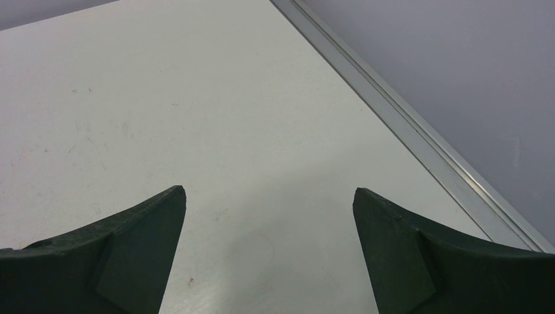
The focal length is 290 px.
**Question:** Could you estimate how far the spot at [302, 131] is from the camera? Measure in centimeters.
**Answer:** About 28.5 centimetres.

**Question:** Which lies at the greater depth: the spot at [446, 244] or the spot at [92, 182]?
**Answer:** The spot at [92, 182].

**Question:** Check whether the distance from the camera to the spot at [53, 222] is below 10 centimetres.
**Answer:** Nope.

**Question:** Less than 17 centimetres from the camera: is that where the spot at [515, 235] is?
**Answer:** Nope.

**Question:** What distance separates the spot at [550, 188] from the camera? Measure in centimeters.
**Answer:** About 23.2 centimetres.

**Question:** what is distance of the spot at [295, 186] to the camera
Measure in centimeters.
**Answer:** About 25.2 centimetres.

